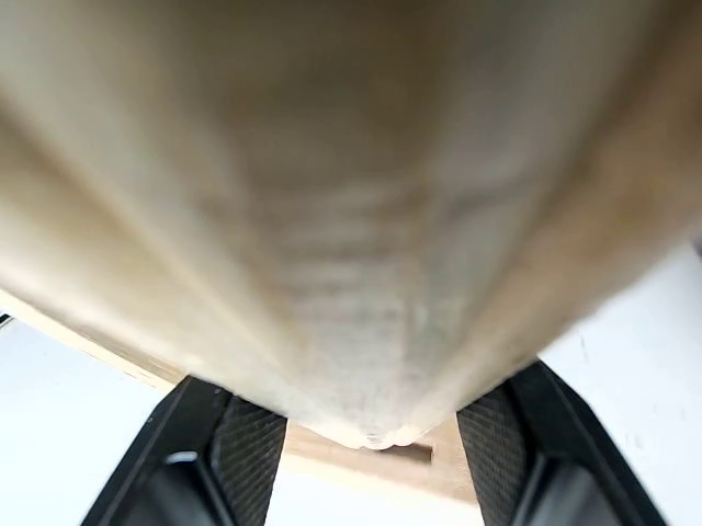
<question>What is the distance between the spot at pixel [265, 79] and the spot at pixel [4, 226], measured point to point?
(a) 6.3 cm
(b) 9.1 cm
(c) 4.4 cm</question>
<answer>(a) 6.3 cm</answer>
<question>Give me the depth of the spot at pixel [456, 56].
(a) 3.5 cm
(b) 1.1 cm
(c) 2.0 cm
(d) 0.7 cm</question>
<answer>(a) 3.5 cm</answer>
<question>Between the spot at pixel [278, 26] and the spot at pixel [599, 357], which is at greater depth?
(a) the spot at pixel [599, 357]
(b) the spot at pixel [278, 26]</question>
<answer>(a) the spot at pixel [599, 357]</answer>
